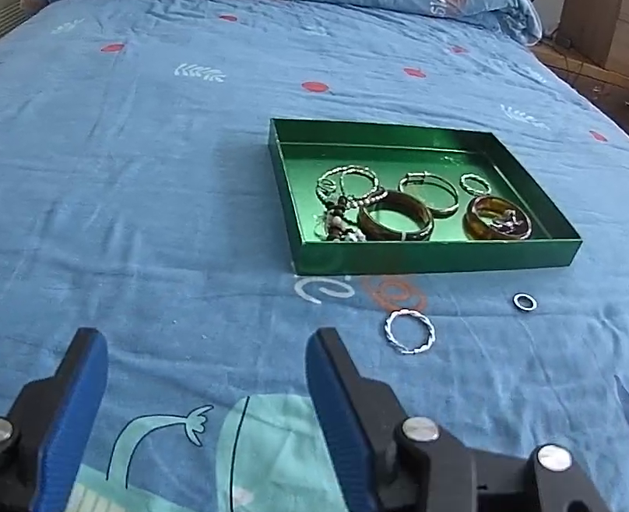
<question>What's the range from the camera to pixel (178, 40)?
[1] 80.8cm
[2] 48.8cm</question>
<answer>1</answer>
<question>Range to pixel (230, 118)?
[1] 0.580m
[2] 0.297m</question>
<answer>1</answer>
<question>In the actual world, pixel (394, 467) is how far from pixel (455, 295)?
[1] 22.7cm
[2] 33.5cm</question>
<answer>2</answer>
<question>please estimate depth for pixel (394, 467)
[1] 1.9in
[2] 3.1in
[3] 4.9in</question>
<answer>2</answer>
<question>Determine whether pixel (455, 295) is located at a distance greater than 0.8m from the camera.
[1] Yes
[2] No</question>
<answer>2</answer>
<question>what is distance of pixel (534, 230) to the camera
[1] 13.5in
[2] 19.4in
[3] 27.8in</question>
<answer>2</answer>
